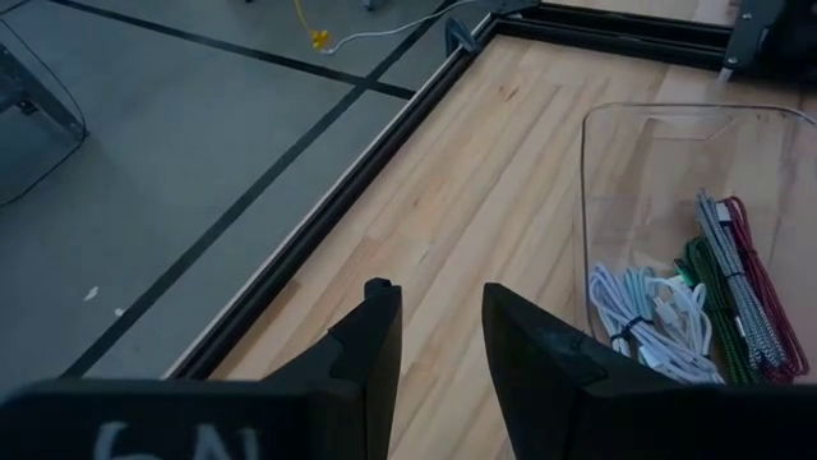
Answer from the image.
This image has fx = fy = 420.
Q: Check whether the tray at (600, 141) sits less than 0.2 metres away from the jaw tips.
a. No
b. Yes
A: a
